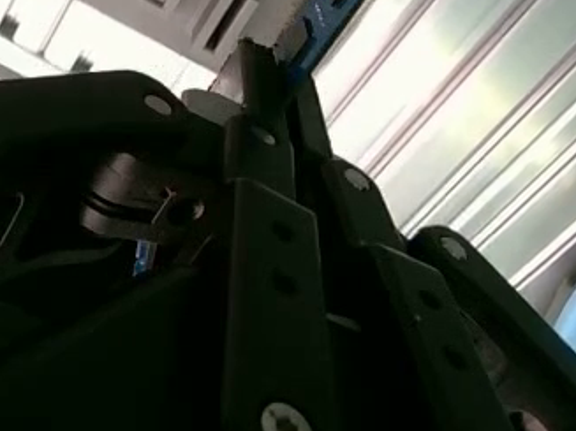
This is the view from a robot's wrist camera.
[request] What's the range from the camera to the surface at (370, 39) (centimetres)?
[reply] 33.2 cm.
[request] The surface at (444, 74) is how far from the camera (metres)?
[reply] 0.345 m.
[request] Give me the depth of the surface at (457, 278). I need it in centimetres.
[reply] 12.0 cm.
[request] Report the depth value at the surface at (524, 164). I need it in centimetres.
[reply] 37.9 cm.
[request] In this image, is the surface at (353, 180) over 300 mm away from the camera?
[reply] No.
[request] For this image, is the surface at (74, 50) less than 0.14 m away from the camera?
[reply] No.
